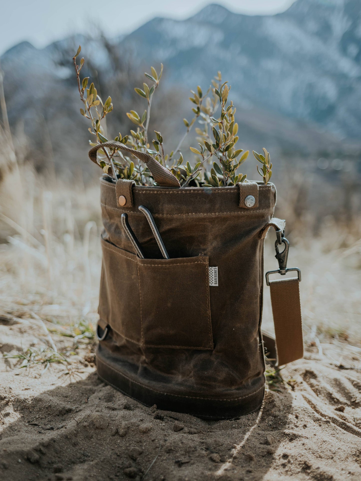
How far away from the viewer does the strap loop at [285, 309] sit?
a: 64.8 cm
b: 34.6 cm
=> a
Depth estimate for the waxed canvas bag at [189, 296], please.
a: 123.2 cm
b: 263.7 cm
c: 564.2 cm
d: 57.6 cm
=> d
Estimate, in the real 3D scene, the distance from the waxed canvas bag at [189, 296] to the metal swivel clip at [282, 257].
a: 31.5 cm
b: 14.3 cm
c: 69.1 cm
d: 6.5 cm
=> b
